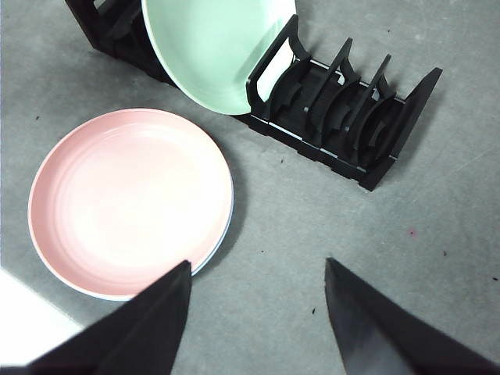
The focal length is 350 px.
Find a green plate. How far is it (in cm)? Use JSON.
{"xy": [215, 47], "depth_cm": 38.6}
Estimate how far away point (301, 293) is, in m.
0.35
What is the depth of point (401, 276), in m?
0.36
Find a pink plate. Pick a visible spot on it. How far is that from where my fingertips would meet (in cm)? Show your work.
Where the fingertips would meet: at (259, 271), depth ≈ 12.3 cm
Pink plate: at (129, 199), depth ≈ 38.4 cm
Forward = object depth - fingertip depth = 38.4 - 12.3 = 26.1 cm
Right of the fingertips ≈ -13.9 cm
Down from the fingertips ≈ -1.5 cm
Distance = √(forward² + right² + down²) = √(26.1² + (-13.9)² + (-1.5)²) = 29.6 cm
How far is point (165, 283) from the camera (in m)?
0.10
